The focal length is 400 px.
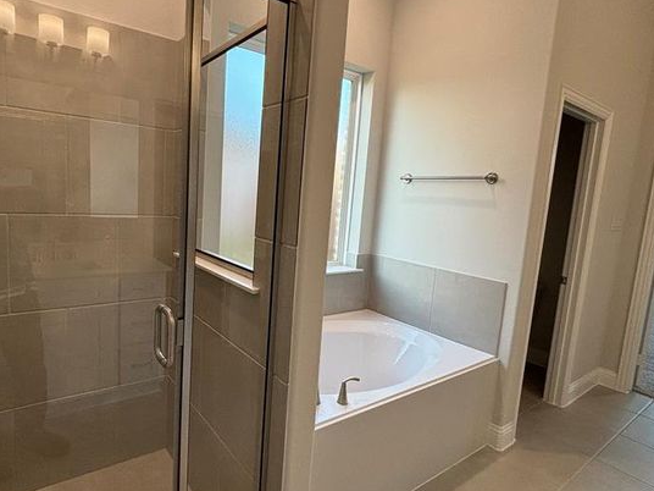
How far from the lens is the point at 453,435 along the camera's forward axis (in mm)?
2114

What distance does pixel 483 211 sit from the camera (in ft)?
7.73

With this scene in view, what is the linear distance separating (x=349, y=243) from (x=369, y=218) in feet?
0.77

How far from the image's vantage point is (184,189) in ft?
3.76

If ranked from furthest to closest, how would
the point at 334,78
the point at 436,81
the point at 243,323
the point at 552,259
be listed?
the point at 552,259 > the point at 436,81 > the point at 243,323 > the point at 334,78

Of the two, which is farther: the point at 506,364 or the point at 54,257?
the point at 506,364

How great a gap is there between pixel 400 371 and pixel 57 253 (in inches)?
76.0

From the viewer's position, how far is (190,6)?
3.62ft

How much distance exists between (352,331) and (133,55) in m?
1.95

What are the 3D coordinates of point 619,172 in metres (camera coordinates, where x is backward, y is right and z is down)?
(-2.98, 1.98, -0.50)

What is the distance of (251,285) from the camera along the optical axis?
4.41ft

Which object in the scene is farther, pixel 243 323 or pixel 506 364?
pixel 506 364

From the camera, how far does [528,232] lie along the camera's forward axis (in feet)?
7.17

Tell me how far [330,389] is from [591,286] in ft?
6.41

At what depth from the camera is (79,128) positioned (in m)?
1.59

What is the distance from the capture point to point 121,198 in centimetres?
171

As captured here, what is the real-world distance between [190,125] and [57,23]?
0.95 m

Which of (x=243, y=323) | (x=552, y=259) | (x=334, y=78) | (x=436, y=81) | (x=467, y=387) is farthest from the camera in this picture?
(x=552, y=259)

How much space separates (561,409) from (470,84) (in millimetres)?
2213

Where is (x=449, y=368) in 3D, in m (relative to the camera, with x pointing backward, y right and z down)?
(-2.12, 0.61, 0.62)

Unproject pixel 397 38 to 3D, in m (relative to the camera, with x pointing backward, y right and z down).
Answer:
(-2.78, 0.46, -1.40)

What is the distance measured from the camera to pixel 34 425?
1.63m

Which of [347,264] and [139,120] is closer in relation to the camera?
[139,120]
